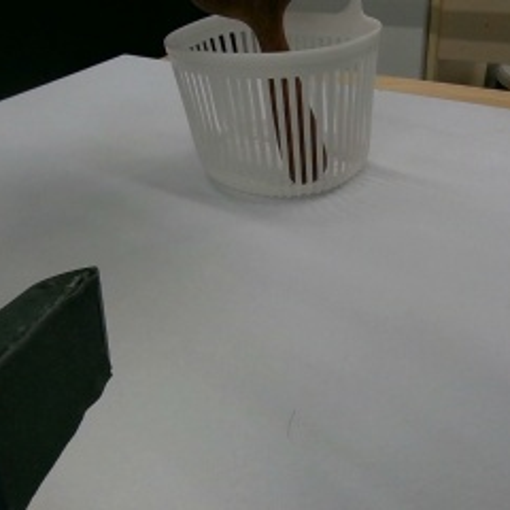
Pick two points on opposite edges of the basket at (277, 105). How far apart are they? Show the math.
True size ≈ 12.0 cm
Opposite edges: (188, 114), (373, 92)
Apparent size = √((373 − 188)² + (114 − 92)²) = 186 px
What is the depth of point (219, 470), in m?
0.168
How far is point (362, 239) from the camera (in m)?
0.268
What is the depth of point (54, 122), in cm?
47.9
